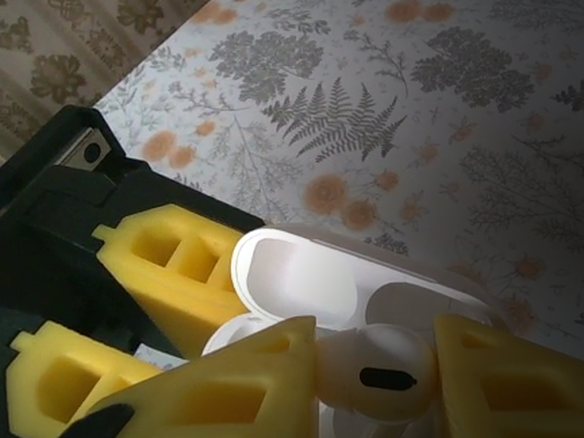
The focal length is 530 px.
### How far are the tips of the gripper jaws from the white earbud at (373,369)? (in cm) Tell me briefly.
1.6 cm away.

